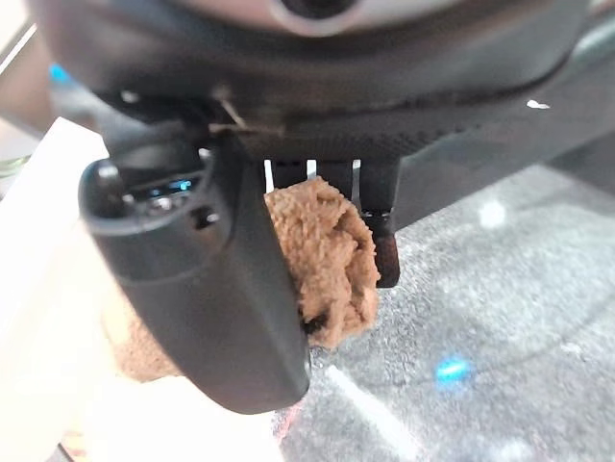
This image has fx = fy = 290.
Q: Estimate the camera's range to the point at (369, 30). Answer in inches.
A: 1.6 in
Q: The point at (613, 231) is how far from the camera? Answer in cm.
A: 38.9 cm
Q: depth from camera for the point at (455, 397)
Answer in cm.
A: 41.2 cm
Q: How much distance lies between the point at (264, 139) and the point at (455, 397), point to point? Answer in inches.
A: 18.8 in
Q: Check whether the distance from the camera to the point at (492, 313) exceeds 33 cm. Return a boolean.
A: true
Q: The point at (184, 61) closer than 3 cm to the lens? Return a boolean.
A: false
